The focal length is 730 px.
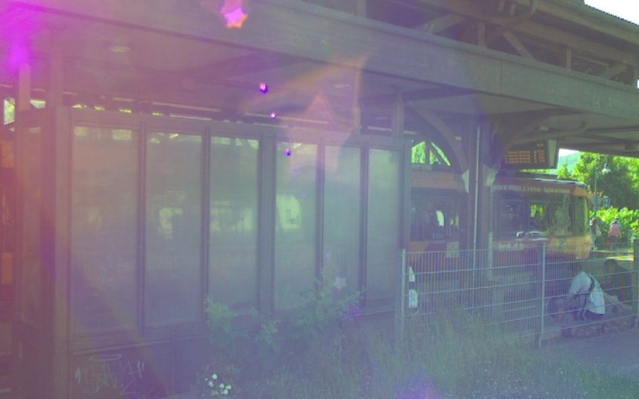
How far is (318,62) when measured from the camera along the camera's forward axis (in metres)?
6.72

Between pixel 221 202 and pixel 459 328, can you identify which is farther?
pixel 459 328

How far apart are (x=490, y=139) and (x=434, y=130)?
3.21 ft

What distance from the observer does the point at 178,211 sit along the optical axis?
584 cm

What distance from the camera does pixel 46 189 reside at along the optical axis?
5.35 m

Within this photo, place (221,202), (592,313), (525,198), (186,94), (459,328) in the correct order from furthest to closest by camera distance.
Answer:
1. (525,198)
2. (592,313)
3. (186,94)
4. (459,328)
5. (221,202)

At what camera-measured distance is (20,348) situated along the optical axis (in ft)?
37.3

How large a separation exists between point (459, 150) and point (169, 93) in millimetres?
4212

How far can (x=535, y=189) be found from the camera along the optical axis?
26.1 meters

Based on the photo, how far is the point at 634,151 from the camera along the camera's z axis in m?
17.0

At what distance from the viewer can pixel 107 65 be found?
7.28m

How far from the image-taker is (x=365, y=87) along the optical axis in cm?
828

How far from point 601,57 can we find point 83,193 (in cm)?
1109

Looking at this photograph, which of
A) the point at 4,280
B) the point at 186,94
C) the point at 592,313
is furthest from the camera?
the point at 4,280

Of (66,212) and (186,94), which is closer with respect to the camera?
(66,212)

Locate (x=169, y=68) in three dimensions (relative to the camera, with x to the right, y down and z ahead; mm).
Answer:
(-1500, -1265, 7352)

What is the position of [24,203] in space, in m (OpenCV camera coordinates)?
(-2.33, 0.04, 5.78)

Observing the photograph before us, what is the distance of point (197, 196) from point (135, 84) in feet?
8.84

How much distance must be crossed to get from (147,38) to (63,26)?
2.10ft

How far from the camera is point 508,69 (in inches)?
314

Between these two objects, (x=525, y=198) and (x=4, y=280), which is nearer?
(x=4, y=280)

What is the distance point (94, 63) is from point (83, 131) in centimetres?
202

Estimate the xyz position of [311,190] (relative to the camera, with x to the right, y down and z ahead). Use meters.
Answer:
(-0.08, -0.07, 6.83)
